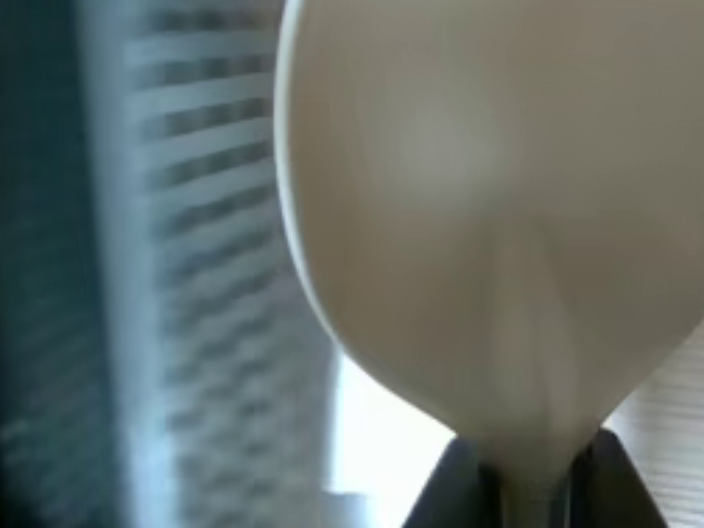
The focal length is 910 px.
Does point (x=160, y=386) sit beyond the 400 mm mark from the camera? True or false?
false
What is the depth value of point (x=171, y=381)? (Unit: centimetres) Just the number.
25.3
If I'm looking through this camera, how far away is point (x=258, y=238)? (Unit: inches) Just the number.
11.4
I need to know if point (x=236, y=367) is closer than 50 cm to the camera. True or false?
true
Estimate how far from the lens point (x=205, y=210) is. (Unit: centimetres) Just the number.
26.0
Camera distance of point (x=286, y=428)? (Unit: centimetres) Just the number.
31.6
